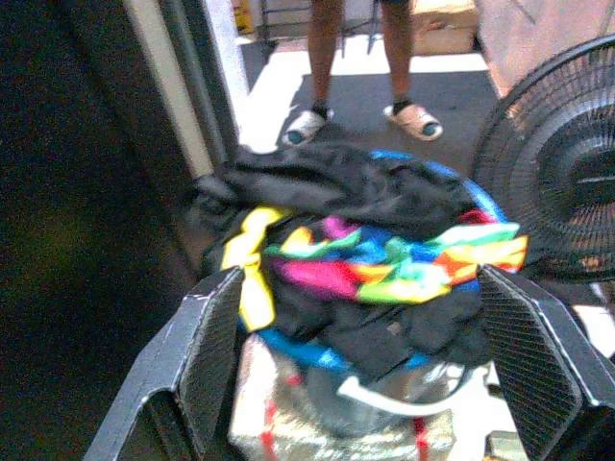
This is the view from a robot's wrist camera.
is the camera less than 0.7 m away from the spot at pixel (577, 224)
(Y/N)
Y
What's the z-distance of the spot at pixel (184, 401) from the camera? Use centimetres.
Approx. 7.2 cm
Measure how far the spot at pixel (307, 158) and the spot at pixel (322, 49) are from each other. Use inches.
Approx. 42.3 in
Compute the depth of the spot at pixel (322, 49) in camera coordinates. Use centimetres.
Approx. 134.4 cm
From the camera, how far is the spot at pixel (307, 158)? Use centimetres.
Approx. 42.4 cm
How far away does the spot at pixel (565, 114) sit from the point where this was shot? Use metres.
Approx. 0.501 m
